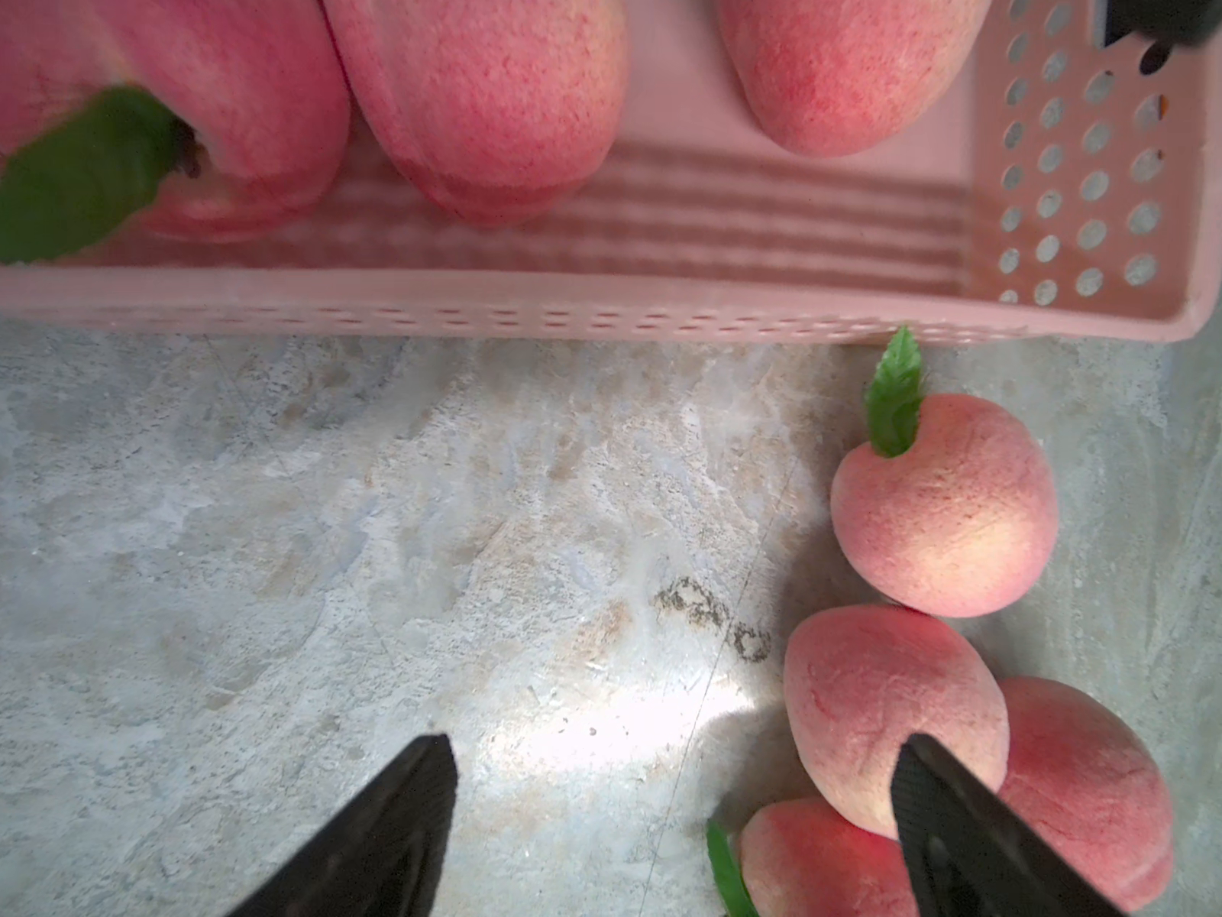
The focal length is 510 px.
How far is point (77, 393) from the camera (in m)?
0.154
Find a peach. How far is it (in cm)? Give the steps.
Pixel: (888, 699)
Edge pixels: (799, 754), (983, 662)
Span in the image = √((983 − 799)² + (754 − 662)²) = 206 px
Actual span ≈ 7.0 cm
Distance from the camera = focal length × actual span ÷ span in the image = 510 × 7.0 ÷ 206 = 17.3 cm
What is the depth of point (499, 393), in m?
0.183
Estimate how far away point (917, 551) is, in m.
0.166
